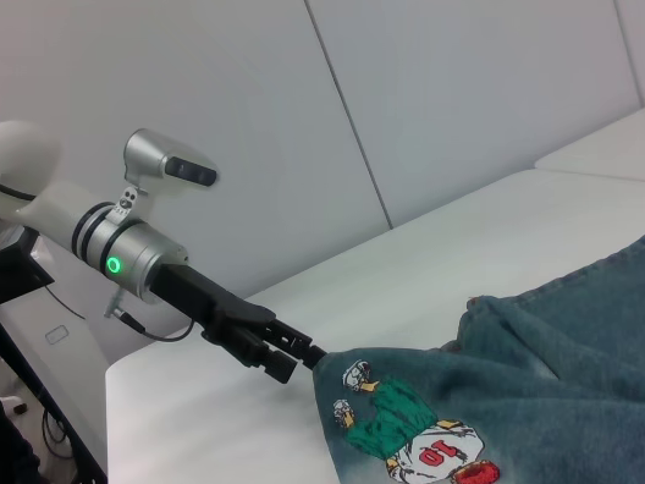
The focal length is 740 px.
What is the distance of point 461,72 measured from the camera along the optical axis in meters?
0.934

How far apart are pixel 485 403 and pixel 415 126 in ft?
1.688

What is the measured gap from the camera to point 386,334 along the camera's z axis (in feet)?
2.183

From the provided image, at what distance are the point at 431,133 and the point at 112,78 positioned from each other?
0.395 metres

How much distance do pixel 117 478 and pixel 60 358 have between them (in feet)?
3.979

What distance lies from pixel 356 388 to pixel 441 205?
46.7cm

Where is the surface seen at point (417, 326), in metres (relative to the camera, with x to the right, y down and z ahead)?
(0.084, 0.075, 0.658)

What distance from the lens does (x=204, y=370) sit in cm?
75.8

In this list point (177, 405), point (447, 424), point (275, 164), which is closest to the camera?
point (447, 424)

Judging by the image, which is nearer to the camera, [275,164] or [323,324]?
[323,324]

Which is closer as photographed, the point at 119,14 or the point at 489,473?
the point at 489,473

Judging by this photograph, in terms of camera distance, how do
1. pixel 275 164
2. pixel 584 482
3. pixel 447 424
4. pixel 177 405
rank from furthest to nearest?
1. pixel 275 164
2. pixel 177 405
3. pixel 447 424
4. pixel 584 482

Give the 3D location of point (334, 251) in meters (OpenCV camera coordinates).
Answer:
(0.015, 0.012, 0.949)

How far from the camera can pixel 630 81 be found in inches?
39.09

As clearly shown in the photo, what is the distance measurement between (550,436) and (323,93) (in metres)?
0.568

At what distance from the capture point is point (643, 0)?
0.967 m

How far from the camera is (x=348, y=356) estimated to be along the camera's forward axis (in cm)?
56.8

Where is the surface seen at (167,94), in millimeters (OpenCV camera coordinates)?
(-178, -170, 851)

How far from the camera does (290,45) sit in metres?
0.875

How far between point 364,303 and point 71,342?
3.841 feet

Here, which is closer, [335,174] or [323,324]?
[323,324]

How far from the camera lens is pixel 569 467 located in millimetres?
402

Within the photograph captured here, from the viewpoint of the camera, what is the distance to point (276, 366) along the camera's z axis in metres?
0.570
